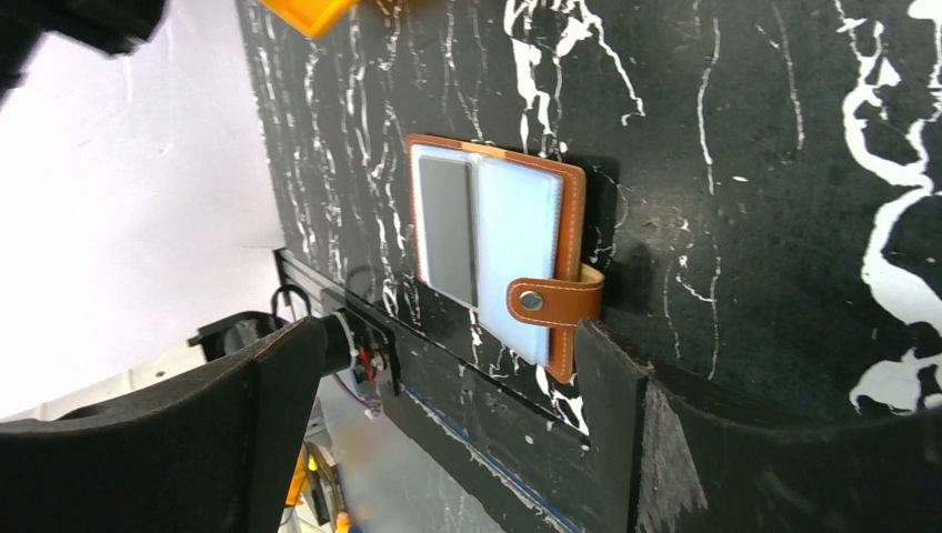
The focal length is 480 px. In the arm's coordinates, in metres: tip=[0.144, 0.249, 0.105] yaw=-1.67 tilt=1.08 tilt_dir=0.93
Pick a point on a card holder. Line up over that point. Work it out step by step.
Card holder: pixel (551, 297)
Where the gripper would land: (640, 267)
Offset right in the picture: about -0.016 m
Offset up in the picture: about -0.012 m
Picture right, in the arm's axes = (cos(yaw), sin(yaw)) = (cos(-1.67), sin(-1.67)) = (-0.099, -0.995)
Picture up, in the arm's axes = (-sin(yaw), cos(yaw)) = (0.995, -0.099)
Move = offset right * picture right + offset up * picture up = -0.016 * (-0.099, -0.995) + (-0.012) * (0.995, -0.099) = (-0.010, 0.017) m
Target = tip + move = (0.144, 0.249) + (-0.010, 0.017) = (0.134, 0.266) m
Length of the move = sqrt((-0.010)^2 + 0.017^2) = 0.01972 m
Lined up to begin with (within 0.02 m)? 0.01972 < 0.02, so yes
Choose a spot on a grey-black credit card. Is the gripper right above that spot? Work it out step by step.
Grey-black credit card: pixel (442, 174)
Where the gripper would land: (640, 267)
Offset right in the picture: about -0.131 m
Offset up in the picture: about 0.016 m
Picture right, in the arm's axes = (cos(yaw), sin(yaw)) = (cos(-1.67), sin(-1.67)) = (-0.099, -0.995)
Picture up, in the arm's axes = (-sin(yaw), cos(yaw)) = (0.995, -0.099)
Move = offset right * picture right + offset up * picture up = -0.131 * (-0.099, -0.995) + 0.016 * (0.995, -0.099) = (0.029, 0.129) m
Target = tip + move = (0.144, 0.249) + (0.029, 0.129) = (0.173, 0.378) m
Length of the move = sqrt(0.029^2 + 0.129^2) = 0.132 m
Lined up (within 0.02 m)? 0.132 >= 0.02, so no
